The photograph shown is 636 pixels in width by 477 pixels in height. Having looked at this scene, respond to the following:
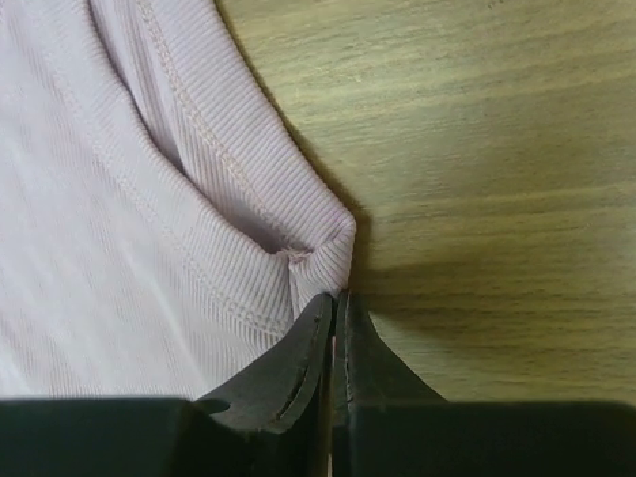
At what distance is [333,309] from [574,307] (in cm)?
6.0

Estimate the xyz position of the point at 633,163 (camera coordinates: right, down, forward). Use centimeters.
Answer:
(6.9, -1.6, 11.3)

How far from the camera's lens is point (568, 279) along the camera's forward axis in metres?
0.127

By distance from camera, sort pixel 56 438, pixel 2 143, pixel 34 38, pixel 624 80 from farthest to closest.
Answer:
1. pixel 2 143
2. pixel 34 38
3. pixel 624 80
4. pixel 56 438

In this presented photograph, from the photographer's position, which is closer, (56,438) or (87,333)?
(56,438)

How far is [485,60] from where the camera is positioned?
0.120 meters

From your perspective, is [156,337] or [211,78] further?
[156,337]

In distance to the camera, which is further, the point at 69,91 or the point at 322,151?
the point at 69,91

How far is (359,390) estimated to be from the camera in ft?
0.266

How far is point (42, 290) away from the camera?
21.6 centimetres

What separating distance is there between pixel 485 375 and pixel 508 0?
96mm

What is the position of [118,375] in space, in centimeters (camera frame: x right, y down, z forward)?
(-7.6, 5.2, 21.0)

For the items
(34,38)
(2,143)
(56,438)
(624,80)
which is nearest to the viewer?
(56,438)

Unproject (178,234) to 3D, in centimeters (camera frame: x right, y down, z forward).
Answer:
(-4.3, -0.1, 17.0)

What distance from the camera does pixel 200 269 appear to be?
17.0 centimetres

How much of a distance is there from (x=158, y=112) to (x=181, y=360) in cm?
8.5

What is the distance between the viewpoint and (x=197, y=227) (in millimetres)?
165

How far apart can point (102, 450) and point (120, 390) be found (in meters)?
0.195

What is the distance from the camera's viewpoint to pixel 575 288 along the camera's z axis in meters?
0.127

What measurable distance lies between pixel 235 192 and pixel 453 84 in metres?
0.068

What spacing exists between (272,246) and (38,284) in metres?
0.113

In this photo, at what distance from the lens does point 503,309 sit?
0.137 m

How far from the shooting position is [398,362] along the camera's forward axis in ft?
0.309
